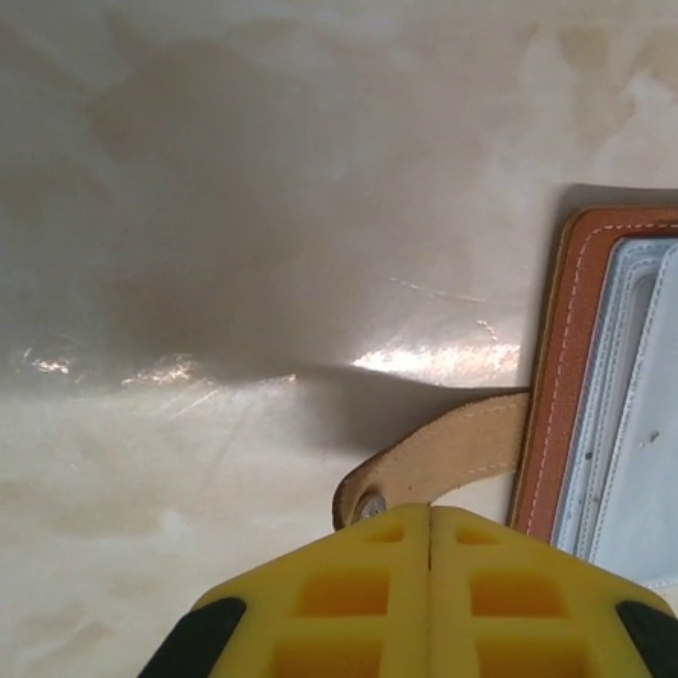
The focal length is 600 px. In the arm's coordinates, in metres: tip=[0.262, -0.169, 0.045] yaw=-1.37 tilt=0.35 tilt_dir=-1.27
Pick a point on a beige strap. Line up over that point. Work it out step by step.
Beige strap: at (471, 445)
Spot straight below the gripper: (374, 420)
Offset right in the image ≈ 0.021 m
Offset up in the image ≈ -0.010 m
Image right, in the arm's axes = (cos(yaw), sin(yaw)) = (cos(-1.37), sin(-1.37)) = (0.199, -0.980)
Image up, in the arm's axes = (-sin(yaw), cos(yaw)) = (0.980, 0.199)
Move = offset right * image right + offset up * image up = 0.021 * (0.199, -0.980) + (-0.010) * (0.980, 0.199) = (-0.006, -0.023) m
New position = tip + move = (0.262, -0.169) + (-0.006, -0.023) = (0.256, -0.192) m
Length of the move = sqrt((-0.006)^2 + (-0.023)^2) = 0.024 m
Lined up before moving (within 0.02 m)? 0.024 >= 0.02, so no
